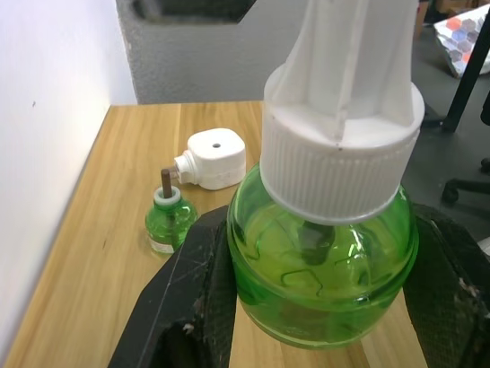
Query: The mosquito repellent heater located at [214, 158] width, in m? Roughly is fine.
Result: 0.07 meters
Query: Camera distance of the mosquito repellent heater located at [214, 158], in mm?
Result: 328 millimeters
